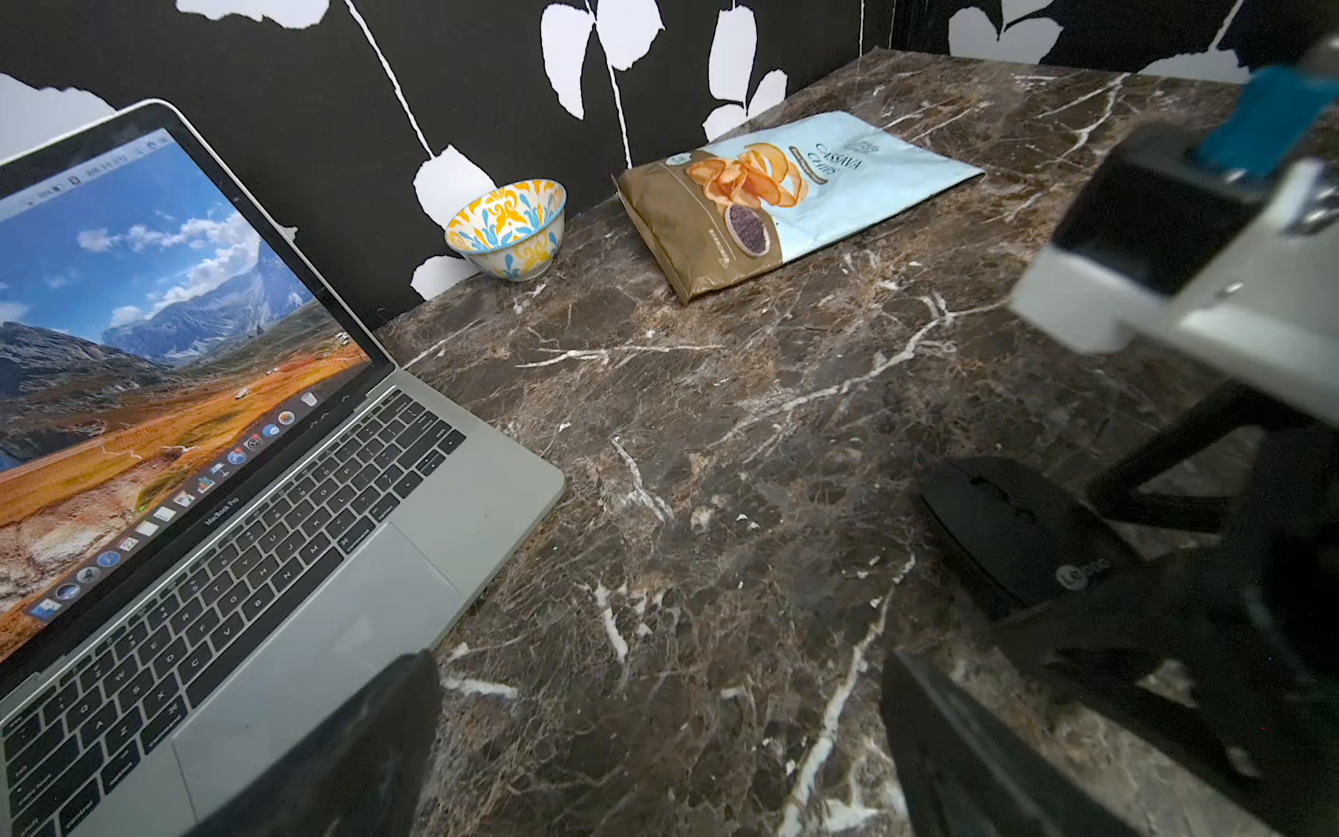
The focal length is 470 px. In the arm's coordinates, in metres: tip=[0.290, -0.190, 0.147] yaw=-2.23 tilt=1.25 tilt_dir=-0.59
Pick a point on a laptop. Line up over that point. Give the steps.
Laptop: at (262, 515)
Going straight down, the gripper lands at: (726, 780)
Error right in the image: about -0.314 m
Error up in the image: about 0.152 m
Image right, in the arm's axes = (cos(yaw), sin(yaw)) = (cos(-2.23), sin(-2.23)) = (-0.612, -0.790)
Image up, in the arm's axes = (-sin(yaw), cos(yaw)) = (0.790, -0.612)
Move = error right * image right + error up * image up = -0.314 * (-0.612, -0.790) + 0.152 * (0.790, -0.612) = (0.312, 0.155) m
New position = tip + move = (0.290, -0.190) + (0.312, 0.155) = (0.602, -0.035) m
Length of the move = sqrt(0.312^2 + 0.155^2) = 0.348 m
Lined up to begin with (within 0.02 m)? 0.348 >= 0.02, so no
